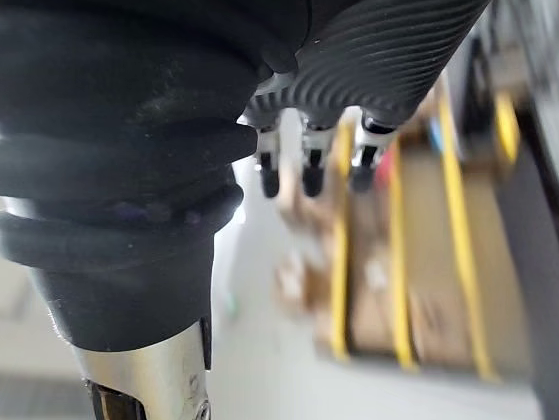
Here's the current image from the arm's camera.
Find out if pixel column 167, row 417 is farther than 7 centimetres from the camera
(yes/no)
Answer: yes
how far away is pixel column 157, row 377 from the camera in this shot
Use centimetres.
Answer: About 8.4 centimetres.
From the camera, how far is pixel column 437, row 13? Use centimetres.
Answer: It's roughly 7.3 centimetres from the lens.
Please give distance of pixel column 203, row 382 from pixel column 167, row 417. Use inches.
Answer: It's about 0.5 inches.
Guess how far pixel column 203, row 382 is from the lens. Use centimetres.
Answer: It's roughly 9.8 centimetres from the lens.
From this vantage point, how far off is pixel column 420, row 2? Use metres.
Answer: Maybe 0.071 metres.
